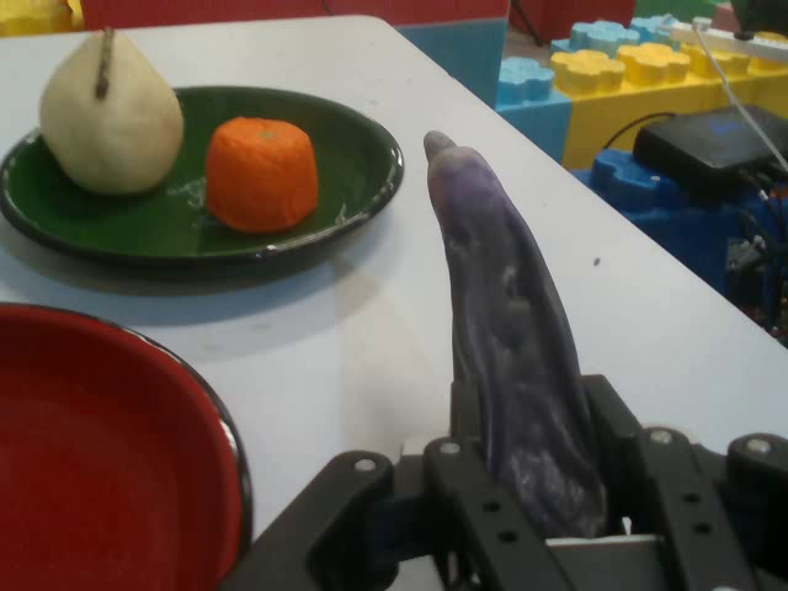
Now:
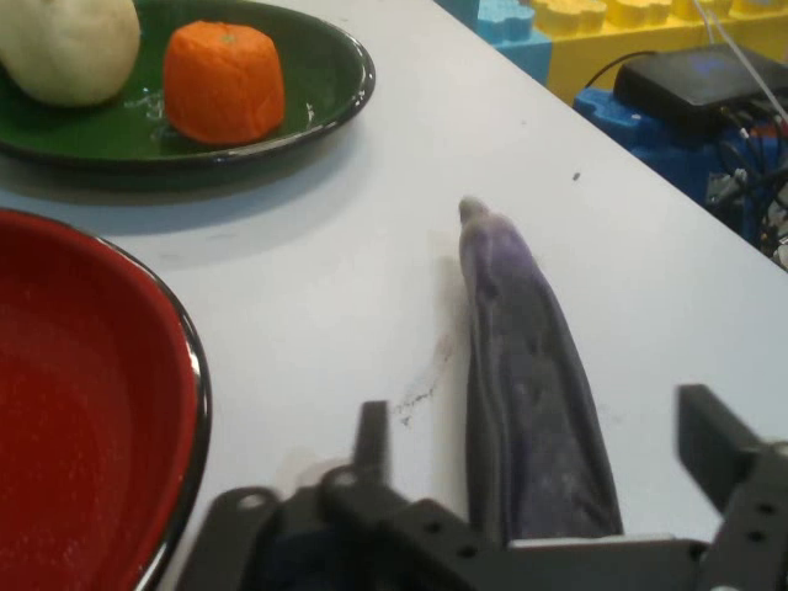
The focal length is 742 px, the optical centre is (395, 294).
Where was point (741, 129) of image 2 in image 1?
[760, 191]
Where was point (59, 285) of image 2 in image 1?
[111, 384]
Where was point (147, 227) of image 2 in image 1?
[189, 317]
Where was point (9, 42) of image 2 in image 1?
[61, 138]
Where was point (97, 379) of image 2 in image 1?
[146, 479]
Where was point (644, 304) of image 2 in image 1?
[667, 397]
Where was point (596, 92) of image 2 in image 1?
[615, 154]
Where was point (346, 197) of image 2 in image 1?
[377, 285]
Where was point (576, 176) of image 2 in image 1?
[596, 262]
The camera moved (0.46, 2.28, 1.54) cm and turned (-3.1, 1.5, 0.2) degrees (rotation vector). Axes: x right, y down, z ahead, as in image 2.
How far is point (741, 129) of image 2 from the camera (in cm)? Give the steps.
In image 1: (760, 191)
Lens distortion: small
With the camera's turn undone = (760, 191) rotated by (3.1, -1.5, -0.2) degrees = (739, 150)
Shift in y = 150 - 129 = 21 px
Pixels from centre = 150 - 294 = -144 px
Depth = (focal length × move down - pixels from centre × move ahead) / shift = (742 × 2.28 - (-144) × 1.54) / 21 = (1691.76 - (-221.76)) / 21 = 1913.52 / 21 = 91.1 cm
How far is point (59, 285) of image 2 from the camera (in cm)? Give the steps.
In image 1: (111, 384)
Lens distortion: small
With the camera's turn undone = (111, 384) rotated by (3.1, -1.5, -0.2) degrees = (90, 345)
Shift in y = 345 - 285 = 60 px
Pixels from centre = 345 - 294 = 51 px
Depth = (focal length × move down - pixels from centre × move ahead) / shift = (742 × 2.28 - 51 × 1.54) / 60 = (1691.76 - 78.54) / 60 = 1613.22 / 60 = 26.9 cm
